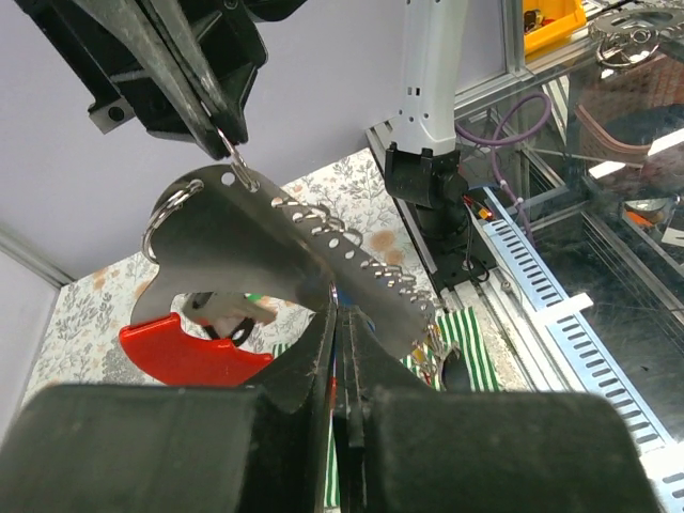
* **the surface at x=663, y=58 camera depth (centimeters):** 64.5
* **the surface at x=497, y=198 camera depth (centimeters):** 59.6
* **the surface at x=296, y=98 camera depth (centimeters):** 74.5
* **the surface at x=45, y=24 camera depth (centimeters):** 15.0
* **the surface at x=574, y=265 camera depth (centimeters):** 48.9
